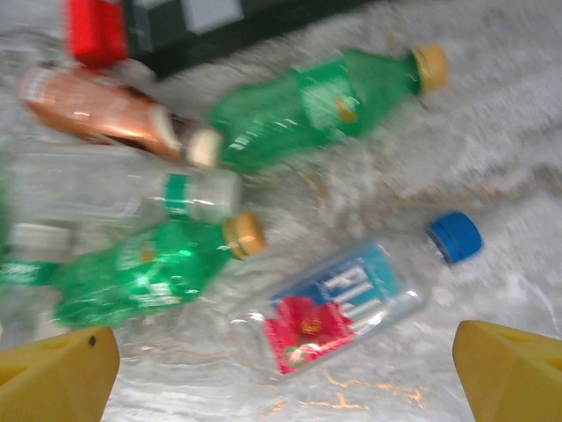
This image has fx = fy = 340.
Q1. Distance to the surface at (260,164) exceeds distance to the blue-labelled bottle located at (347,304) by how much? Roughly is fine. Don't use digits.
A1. five centimetres

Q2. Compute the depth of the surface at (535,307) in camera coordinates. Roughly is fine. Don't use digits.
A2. twenty-two centimetres

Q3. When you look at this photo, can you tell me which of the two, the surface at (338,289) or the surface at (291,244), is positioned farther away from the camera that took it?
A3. the surface at (291,244)

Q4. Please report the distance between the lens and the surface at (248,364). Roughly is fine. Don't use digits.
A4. twenty-six centimetres

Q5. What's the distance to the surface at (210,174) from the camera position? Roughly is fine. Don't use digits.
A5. twenty-five centimetres

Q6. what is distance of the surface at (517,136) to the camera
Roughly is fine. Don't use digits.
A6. twenty-four centimetres

